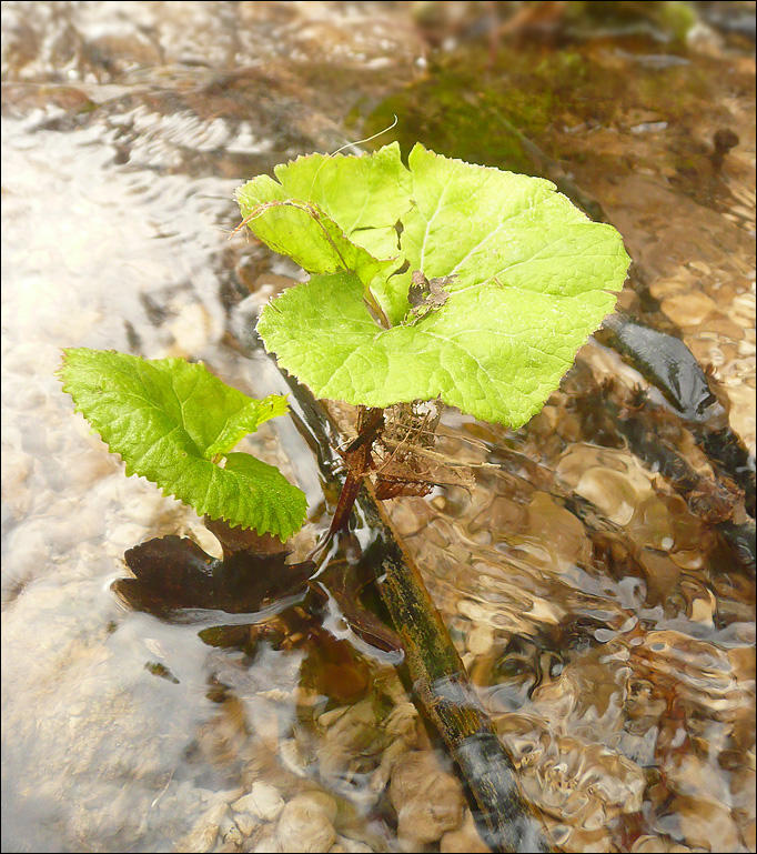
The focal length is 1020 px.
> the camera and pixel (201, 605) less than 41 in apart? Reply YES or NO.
YES.
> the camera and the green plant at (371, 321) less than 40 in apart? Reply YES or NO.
YES.
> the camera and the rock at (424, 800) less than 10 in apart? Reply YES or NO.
NO.
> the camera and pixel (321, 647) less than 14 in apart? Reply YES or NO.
NO.
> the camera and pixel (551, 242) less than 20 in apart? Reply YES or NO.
YES.
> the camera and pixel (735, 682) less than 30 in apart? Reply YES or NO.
YES.
